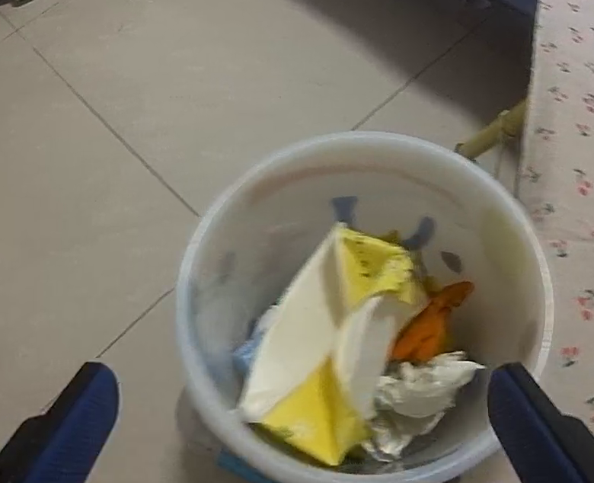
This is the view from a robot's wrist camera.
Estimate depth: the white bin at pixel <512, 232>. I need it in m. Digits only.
0.223
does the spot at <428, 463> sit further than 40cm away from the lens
nope
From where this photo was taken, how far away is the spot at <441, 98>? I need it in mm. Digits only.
672
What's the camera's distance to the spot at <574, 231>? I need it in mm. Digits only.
232
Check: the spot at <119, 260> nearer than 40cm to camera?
nope
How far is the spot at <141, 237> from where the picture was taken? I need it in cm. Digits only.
54.5
